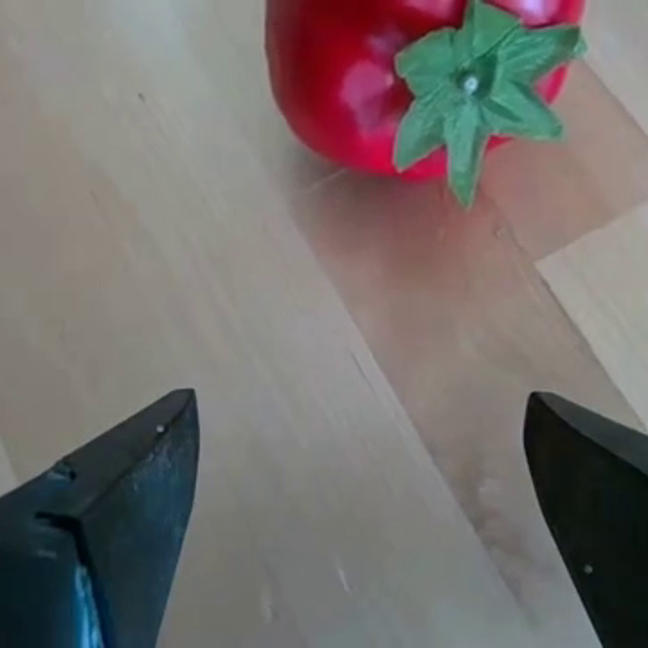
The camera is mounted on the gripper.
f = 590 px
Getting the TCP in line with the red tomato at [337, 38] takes zero inches left and three inches up.
